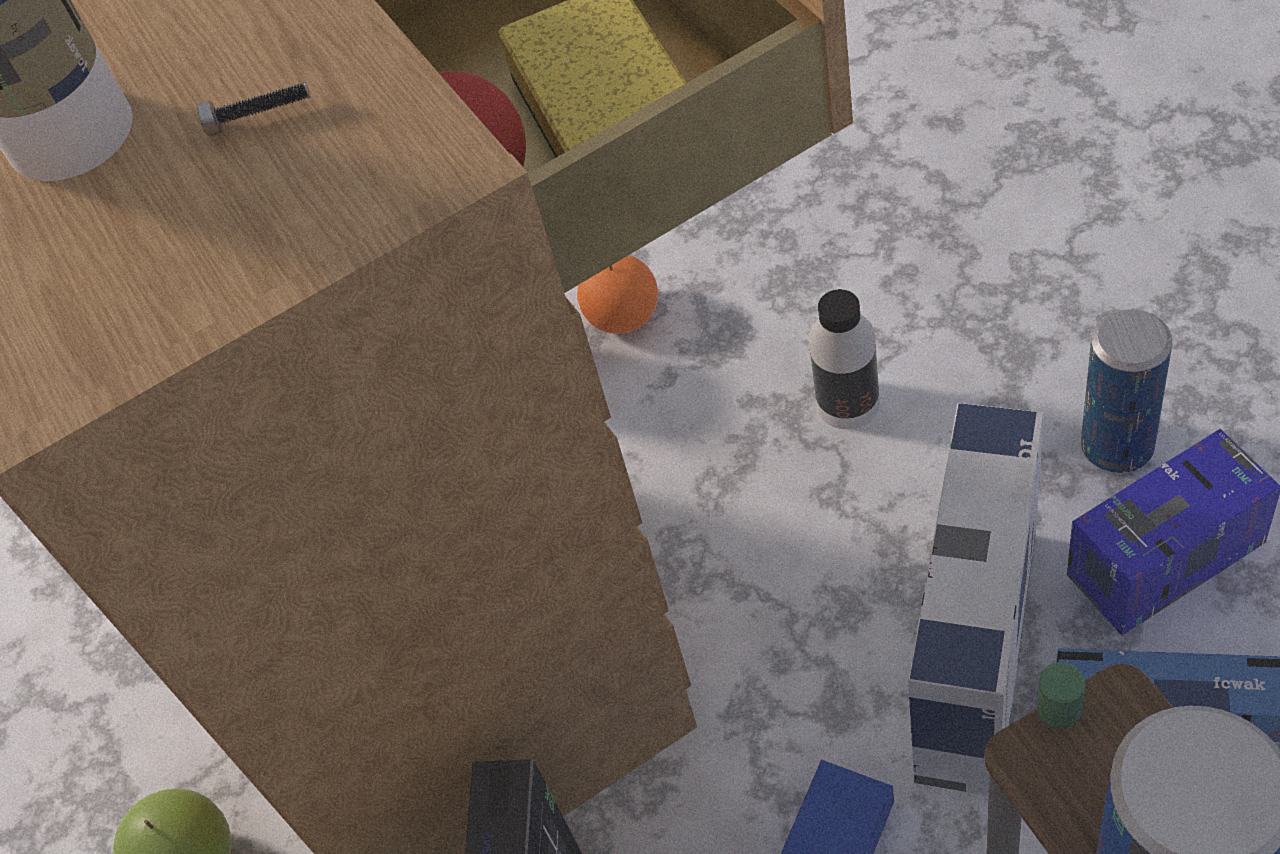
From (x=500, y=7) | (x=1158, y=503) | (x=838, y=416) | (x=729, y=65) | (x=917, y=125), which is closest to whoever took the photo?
(x=729, y=65)

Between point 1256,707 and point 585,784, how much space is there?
439 millimetres

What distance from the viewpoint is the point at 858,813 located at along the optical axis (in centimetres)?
108.1

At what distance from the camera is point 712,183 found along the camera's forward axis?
2.686 ft

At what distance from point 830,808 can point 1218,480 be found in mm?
342

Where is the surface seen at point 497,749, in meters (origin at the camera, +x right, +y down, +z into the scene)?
(-0.088, 0.199, 1.029)

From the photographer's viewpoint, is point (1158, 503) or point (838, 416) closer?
point (1158, 503)

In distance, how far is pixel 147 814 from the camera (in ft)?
3.654

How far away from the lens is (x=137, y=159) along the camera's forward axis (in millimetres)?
753

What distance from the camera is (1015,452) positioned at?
106.7 centimetres

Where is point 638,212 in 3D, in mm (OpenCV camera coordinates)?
(-1, -103, 803)

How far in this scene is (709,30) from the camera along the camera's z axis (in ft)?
2.922

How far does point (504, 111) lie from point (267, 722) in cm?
34.0

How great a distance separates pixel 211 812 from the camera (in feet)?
3.701

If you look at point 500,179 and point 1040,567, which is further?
point 1040,567

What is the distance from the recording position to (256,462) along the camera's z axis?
738mm

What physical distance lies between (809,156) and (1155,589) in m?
0.516

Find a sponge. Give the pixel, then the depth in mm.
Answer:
[586, 67], 844 mm
